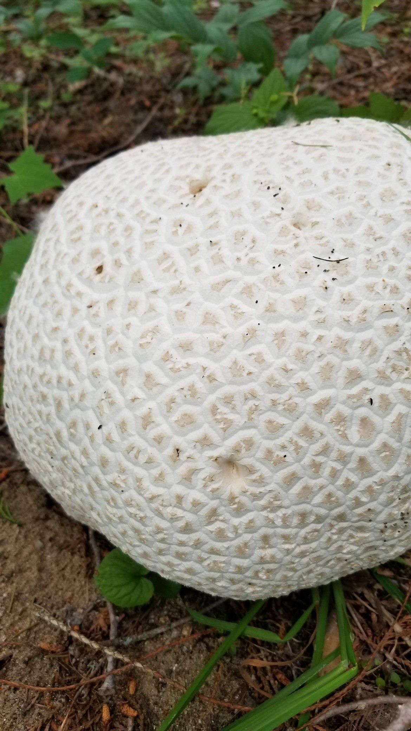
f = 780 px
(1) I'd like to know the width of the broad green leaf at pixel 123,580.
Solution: 3.5 centimeters.
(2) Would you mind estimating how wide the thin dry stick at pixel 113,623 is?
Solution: 0.4 centimeters.
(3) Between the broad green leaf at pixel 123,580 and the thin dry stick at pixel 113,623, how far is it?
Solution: 3.3 centimeters.
